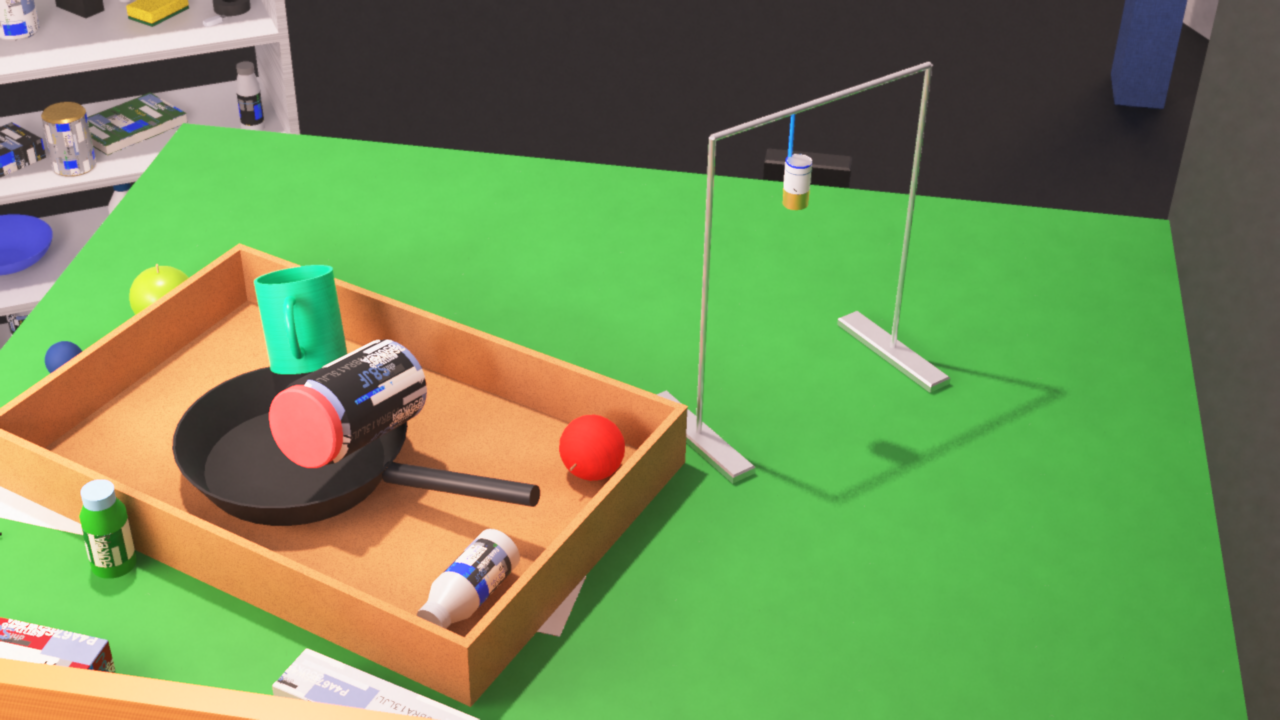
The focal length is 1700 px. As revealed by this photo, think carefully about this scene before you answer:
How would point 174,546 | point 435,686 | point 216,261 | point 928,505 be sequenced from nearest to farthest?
point 435,686 < point 174,546 < point 928,505 < point 216,261

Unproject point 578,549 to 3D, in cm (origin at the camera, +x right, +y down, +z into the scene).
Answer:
(-5.9, 18.1, 163.0)

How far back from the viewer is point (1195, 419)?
74.12 inches

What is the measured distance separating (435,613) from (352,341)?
1.637 ft

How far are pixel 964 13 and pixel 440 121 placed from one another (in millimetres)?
1510

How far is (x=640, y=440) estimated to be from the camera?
1812 millimetres

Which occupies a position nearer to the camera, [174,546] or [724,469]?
[174,546]

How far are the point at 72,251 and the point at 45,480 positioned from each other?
1.572 meters

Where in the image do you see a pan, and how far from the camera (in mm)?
(283, 490), 1750 mm

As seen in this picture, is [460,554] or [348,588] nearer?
[348,588]

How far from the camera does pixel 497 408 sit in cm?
187.2

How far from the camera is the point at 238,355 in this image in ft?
6.375

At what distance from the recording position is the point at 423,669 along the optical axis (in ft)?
5.034

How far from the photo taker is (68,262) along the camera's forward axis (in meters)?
3.142

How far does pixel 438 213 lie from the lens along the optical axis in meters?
2.206

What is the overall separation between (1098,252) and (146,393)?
1.171 meters

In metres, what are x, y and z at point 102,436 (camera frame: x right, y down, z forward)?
(-0.575, 0.082, 1.822)

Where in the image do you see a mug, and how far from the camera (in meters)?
(300,318), 1.793 meters

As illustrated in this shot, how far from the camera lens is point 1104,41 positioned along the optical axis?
177.40 inches
